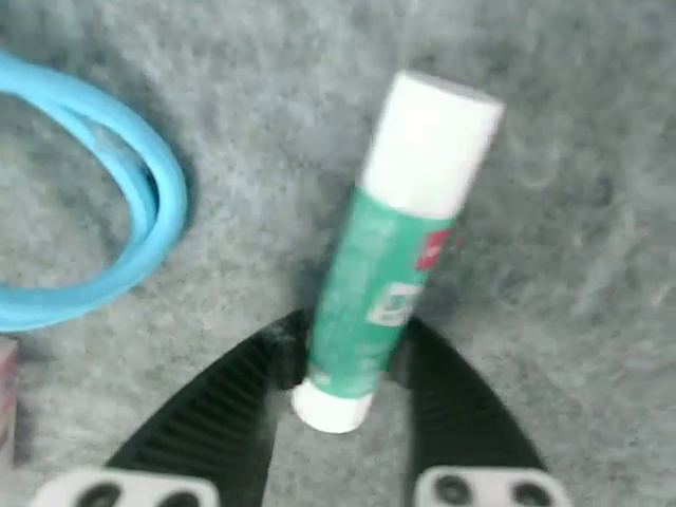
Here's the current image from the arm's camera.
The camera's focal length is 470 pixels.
**Estimate how far the spot at pixel (461,482) lies from the spot at pixel (161,17) in the physical scene.**
about 9.8cm

**Under 7cm from the camera, the spot at pixel (575,372)?**
no

**How much distance lies between the spot at pixel (344,188) and the spot at pixel (508,30), point to point?**
about 4.4cm

**what is distance between the spot at pixel (615,96) and the spot at pixel (575,372)**
about 6.9cm

**Could you estimate how far the spot at pixel (615,96) is from the camera?**
about 9.2cm

**Tell which is farther away: the spot at pixel (461,482) or the spot at pixel (344,188).**
the spot at pixel (344,188)

**distance from camera to the spot at pixel (508,30)?**
about 8.8cm

**What's the distance from my viewpoint to the spot at pixel (633,92)?**
about 9.1cm

